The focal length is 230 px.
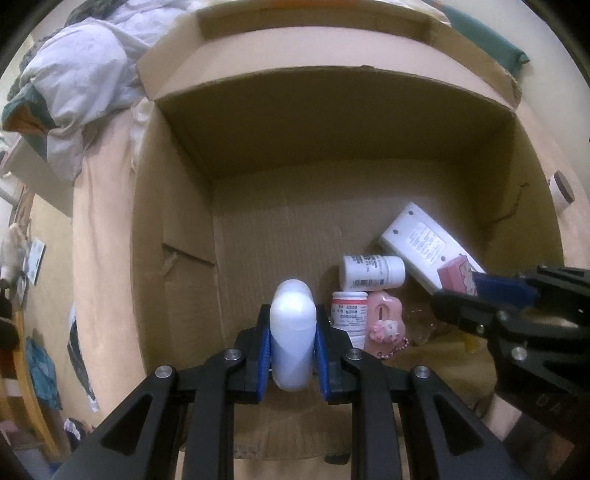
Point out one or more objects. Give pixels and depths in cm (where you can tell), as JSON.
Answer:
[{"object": "pink charm", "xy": [385, 321], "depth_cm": 15.2}, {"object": "beige bed", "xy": [103, 222], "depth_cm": 19.9}, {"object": "white rounded case", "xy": [293, 340], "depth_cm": 9.0}, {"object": "open cardboard box", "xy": [332, 192], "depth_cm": 18.9}, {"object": "small jar", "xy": [561, 188]}]

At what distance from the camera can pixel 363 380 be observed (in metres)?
0.063

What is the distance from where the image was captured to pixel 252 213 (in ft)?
0.614

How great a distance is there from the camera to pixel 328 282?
0.571ft

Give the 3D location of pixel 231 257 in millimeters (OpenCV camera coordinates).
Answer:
(-49, 5, 180)

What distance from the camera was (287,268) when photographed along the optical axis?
17.7 centimetres

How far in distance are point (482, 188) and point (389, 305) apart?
16.5 cm

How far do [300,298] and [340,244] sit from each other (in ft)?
0.310

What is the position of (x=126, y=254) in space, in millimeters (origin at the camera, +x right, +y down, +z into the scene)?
(-169, 3, 186)

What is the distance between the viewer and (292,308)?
0.303ft

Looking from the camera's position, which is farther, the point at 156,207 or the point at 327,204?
the point at 327,204

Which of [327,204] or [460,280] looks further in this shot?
[327,204]

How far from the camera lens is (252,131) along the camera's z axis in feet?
0.450

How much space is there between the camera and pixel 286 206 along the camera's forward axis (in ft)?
0.616

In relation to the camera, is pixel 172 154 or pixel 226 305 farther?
pixel 226 305

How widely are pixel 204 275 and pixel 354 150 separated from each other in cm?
15.8

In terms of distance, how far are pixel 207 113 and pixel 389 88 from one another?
0.112m

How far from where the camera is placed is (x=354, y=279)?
0.151 m
